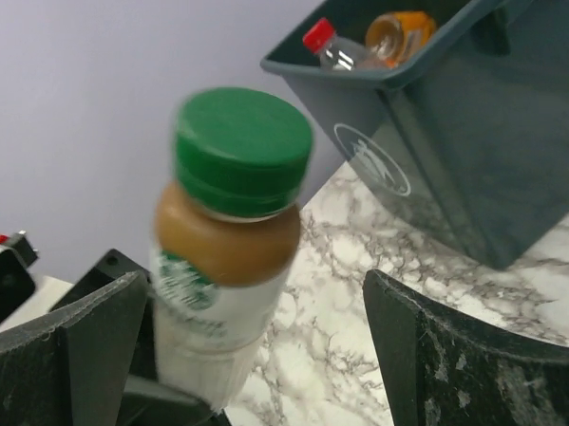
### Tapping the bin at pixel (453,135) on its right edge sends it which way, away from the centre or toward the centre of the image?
Toward the centre.

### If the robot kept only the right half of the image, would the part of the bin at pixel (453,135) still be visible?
Yes.

